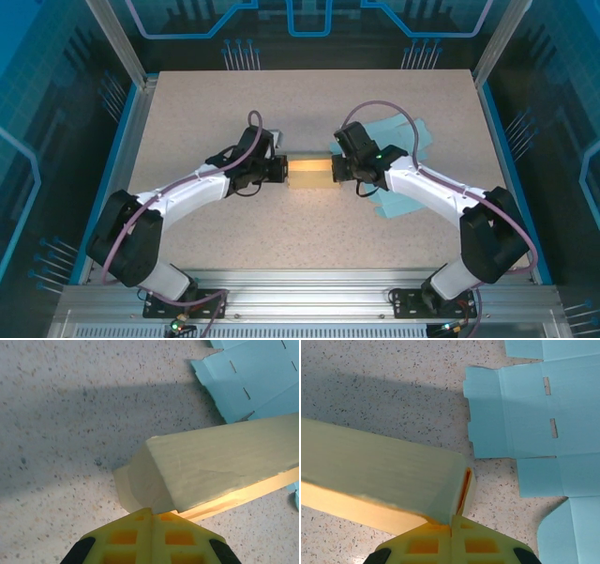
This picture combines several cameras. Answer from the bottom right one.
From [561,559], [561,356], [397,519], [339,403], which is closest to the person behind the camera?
[397,519]

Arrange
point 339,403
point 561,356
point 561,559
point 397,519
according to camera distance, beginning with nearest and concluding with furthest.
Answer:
point 397,519
point 561,559
point 561,356
point 339,403

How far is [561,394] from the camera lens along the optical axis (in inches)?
7.88

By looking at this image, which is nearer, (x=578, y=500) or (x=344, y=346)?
(x=578, y=500)

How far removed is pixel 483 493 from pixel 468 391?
4.09 inches

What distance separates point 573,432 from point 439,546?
0.606 feet

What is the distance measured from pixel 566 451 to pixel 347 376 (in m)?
0.258

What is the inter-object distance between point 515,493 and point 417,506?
0.429 ft

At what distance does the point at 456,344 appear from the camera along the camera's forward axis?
0.737 feet

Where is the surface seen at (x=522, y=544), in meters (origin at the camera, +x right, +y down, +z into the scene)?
(0.024, 0.031, 0.066)

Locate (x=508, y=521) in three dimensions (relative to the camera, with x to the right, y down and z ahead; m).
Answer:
(0.056, 0.067, 0.190)

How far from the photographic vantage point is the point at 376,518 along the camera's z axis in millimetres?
105

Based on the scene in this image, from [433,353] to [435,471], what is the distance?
0.168m

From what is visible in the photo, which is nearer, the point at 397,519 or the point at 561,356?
the point at 397,519

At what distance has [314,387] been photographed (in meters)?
0.241

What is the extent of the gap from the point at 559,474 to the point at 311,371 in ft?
1.014

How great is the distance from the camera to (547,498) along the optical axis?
0.622 ft

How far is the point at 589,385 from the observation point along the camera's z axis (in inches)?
7.79

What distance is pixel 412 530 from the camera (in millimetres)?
76

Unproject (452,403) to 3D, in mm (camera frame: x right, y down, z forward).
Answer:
(2, -53, 215)

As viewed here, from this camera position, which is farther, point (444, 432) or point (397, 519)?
point (444, 432)

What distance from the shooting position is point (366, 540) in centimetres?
20.5

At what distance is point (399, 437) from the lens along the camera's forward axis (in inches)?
8.52
